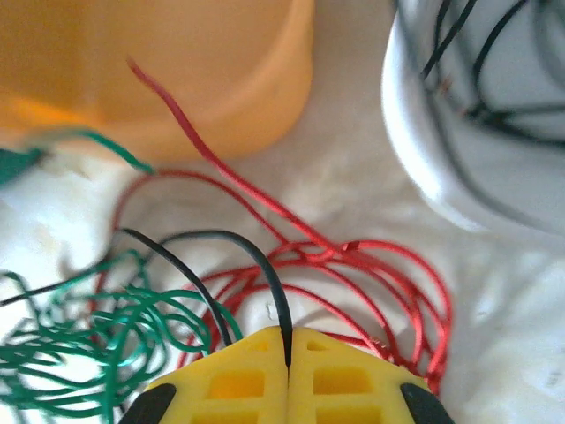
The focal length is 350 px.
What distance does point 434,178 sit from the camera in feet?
0.309

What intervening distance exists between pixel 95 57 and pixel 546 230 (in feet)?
0.831

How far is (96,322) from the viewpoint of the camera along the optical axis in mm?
187

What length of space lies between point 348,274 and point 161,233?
100 millimetres

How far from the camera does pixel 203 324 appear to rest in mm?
167

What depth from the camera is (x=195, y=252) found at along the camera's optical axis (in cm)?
18.0

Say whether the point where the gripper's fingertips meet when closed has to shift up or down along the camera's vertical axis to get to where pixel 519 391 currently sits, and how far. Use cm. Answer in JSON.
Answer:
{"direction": "down", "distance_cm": 3.4}

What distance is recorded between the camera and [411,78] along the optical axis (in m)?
0.099

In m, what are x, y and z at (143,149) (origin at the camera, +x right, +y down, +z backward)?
(-0.063, -0.030, -0.156)

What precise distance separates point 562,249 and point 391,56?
0.108 m

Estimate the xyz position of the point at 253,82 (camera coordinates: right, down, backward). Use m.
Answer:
(-0.009, -0.043, -0.112)

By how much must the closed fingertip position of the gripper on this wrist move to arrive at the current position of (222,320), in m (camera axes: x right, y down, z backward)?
(-0.028, 0.013, -0.067)

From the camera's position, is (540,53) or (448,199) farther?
(540,53)

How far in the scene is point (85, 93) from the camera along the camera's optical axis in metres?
0.205

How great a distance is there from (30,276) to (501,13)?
28.5cm

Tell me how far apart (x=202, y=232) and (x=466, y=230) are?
0.125m

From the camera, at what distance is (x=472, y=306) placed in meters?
0.144

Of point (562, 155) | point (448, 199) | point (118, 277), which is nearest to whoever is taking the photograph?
point (448, 199)

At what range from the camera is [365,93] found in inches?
6.68

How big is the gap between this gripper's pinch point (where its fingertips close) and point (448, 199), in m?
0.059

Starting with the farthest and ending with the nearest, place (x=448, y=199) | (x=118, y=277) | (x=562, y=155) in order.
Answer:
(x=118, y=277), (x=562, y=155), (x=448, y=199)

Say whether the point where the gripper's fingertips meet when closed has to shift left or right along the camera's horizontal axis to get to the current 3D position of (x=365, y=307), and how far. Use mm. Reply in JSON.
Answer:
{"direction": "right", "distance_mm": 37}

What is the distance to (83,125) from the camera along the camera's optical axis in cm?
20.0

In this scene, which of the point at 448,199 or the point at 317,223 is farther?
the point at 317,223

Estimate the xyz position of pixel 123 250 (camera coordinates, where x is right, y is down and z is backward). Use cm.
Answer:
(-8.8, 1.9, -19.1)

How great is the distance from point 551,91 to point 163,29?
0.658 feet
